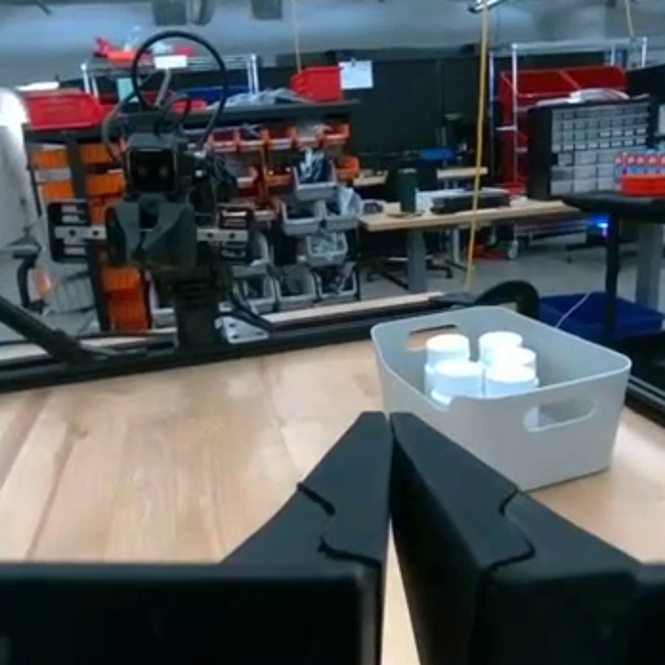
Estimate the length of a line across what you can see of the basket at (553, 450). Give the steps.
Real size ≈ 23.2 cm
Edges: (373, 343), (614, 438)
Size in pixels = √((614 - 373)² + (438 - 343)²) = 259 px
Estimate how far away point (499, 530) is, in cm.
6.2
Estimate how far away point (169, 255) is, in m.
0.56
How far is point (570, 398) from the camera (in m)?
0.46
